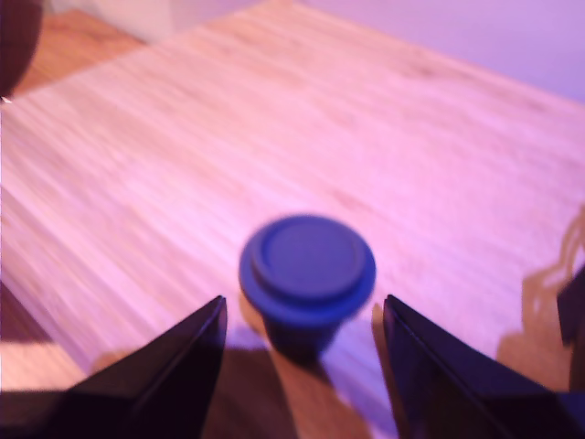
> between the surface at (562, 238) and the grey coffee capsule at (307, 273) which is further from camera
the surface at (562, 238)
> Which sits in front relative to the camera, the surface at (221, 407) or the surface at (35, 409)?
the surface at (35, 409)
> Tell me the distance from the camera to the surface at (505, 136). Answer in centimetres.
22.8 cm
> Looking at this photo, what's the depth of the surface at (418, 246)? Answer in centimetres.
17.0 cm
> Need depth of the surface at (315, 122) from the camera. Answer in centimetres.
23.0 cm
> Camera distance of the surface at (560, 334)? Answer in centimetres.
14.5 cm
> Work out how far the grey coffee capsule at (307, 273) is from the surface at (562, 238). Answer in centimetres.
13.3 cm
